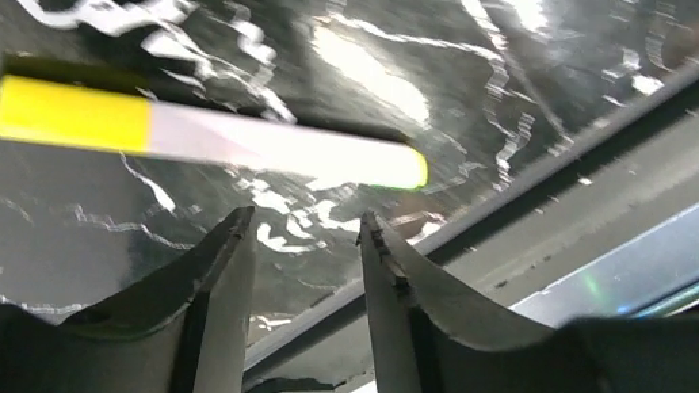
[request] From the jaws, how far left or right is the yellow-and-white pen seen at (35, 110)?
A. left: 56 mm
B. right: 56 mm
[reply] A
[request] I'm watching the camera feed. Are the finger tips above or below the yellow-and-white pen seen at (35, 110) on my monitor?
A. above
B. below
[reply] B
